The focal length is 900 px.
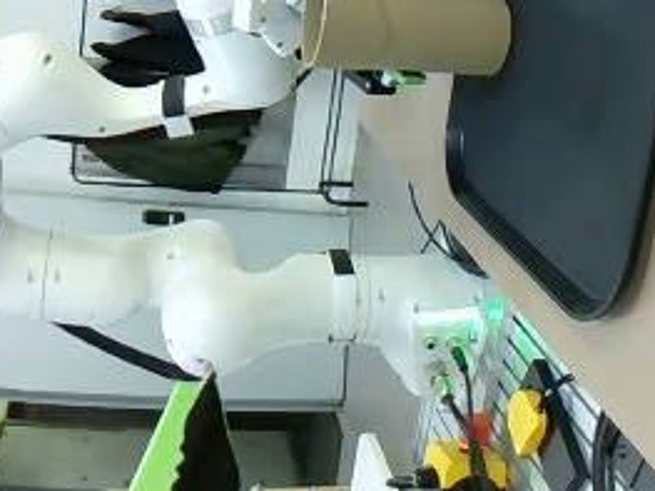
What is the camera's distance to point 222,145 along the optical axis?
4.241 metres

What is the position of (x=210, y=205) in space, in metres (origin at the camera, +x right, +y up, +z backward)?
(-0.603, 0.197, -4.600)

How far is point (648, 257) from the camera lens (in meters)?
0.500

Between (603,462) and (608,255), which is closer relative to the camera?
(608,255)

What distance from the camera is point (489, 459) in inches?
40.57

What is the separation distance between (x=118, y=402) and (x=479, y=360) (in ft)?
13.482

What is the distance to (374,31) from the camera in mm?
676

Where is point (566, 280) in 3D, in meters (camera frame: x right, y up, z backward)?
(0.161, -0.025, -0.596)

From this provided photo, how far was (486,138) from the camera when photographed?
753 millimetres

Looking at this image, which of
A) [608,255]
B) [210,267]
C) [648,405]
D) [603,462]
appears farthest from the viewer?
[210,267]

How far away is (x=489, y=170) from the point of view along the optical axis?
744 mm

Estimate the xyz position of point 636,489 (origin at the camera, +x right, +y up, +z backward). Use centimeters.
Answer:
(26.4, -22.0, -74.1)

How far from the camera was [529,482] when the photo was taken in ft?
3.201

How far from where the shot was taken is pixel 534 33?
0.660 meters

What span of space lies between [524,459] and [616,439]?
0.221 metres

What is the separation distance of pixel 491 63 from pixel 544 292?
0.674 ft

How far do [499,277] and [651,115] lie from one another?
246 millimetres

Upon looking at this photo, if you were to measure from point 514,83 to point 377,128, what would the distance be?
1.370 ft

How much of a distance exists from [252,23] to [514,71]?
0.810 ft

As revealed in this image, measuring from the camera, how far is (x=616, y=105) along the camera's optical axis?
538mm

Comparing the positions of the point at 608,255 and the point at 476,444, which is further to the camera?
the point at 476,444

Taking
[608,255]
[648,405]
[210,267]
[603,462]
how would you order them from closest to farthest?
1. [648,405]
2. [608,255]
3. [603,462]
4. [210,267]
